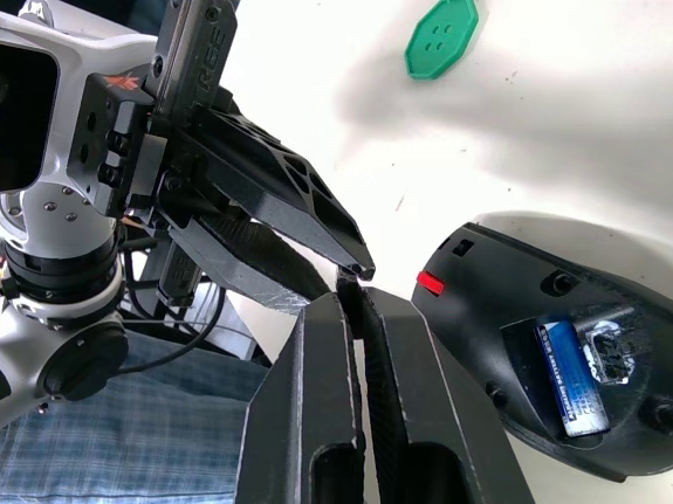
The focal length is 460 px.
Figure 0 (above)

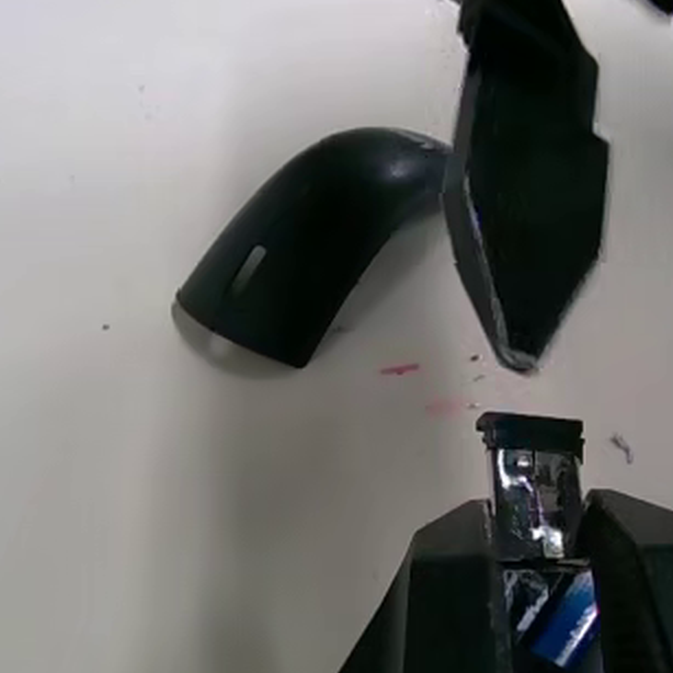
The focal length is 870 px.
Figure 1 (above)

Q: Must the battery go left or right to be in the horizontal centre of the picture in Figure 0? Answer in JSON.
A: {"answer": "left"}
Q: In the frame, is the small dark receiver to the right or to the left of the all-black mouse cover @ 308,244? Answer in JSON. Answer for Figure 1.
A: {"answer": "right"}
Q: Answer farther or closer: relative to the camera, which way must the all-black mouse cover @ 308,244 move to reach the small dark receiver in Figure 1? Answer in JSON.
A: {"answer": "closer"}
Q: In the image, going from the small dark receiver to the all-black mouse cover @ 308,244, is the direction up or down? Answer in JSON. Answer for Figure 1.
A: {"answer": "up"}
